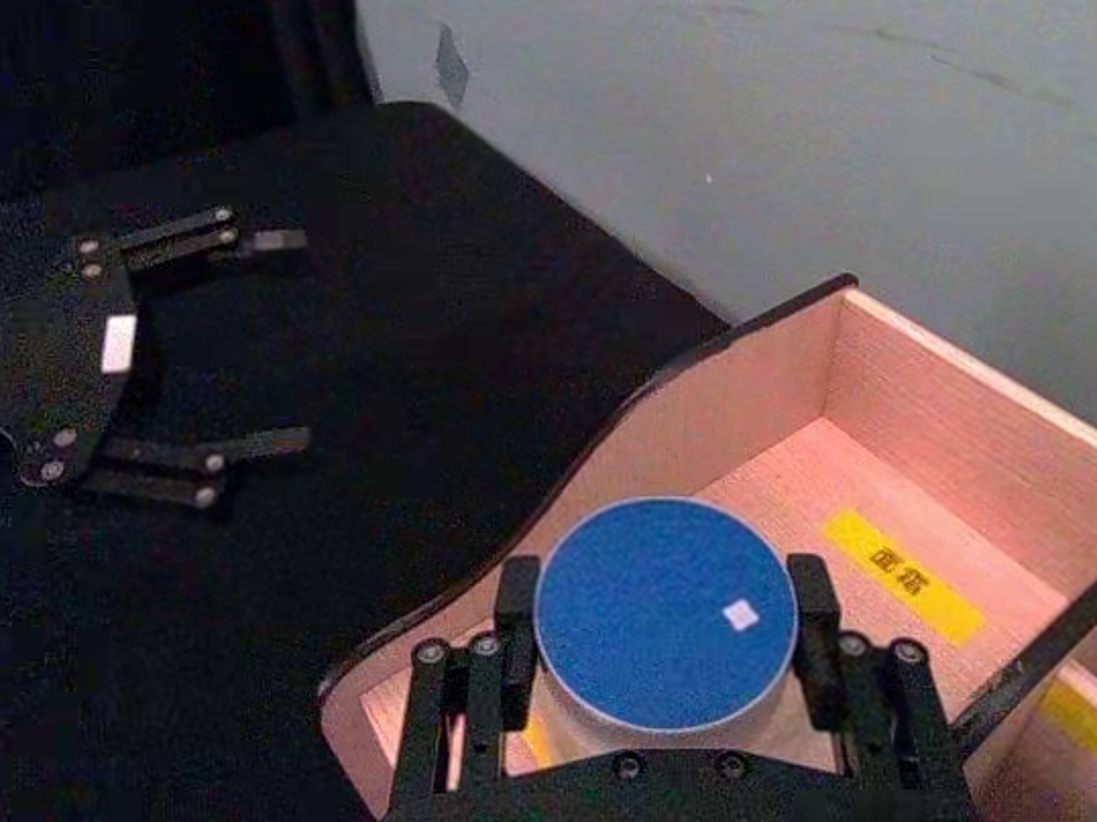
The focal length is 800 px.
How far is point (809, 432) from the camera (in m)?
0.277
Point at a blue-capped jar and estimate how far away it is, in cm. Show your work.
Position in the image: (664, 613)
Opposite edges: (536, 616), (796, 616)
Apparent size = 796 - 536 = 260 px
Real size: about 4.6 cm
Distance = focal length * real size / apparent size = 800 * 4.6 / 260 = 14.2 cm
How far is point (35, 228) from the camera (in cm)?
59.3
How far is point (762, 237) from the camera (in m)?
0.416
